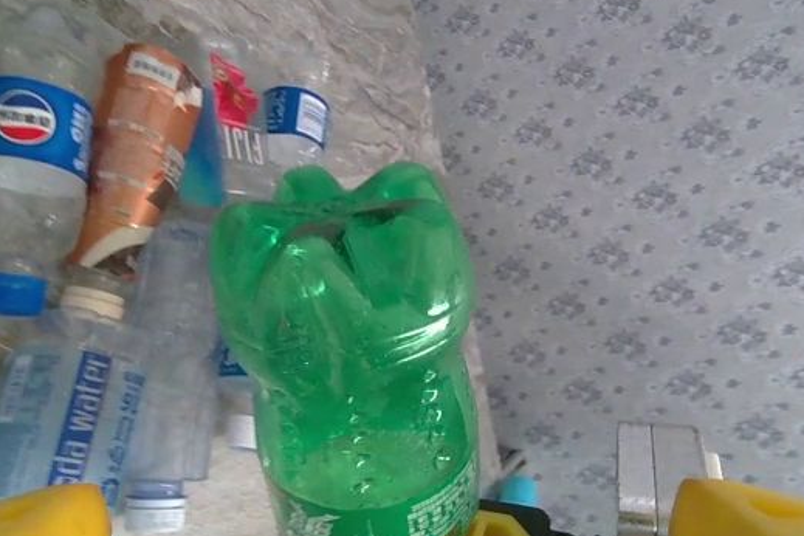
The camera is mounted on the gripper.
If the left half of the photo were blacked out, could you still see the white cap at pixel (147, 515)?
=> no
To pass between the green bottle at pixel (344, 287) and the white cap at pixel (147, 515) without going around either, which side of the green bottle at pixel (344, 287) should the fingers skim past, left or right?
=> left
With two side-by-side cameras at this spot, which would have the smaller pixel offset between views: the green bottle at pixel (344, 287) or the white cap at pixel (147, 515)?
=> the white cap
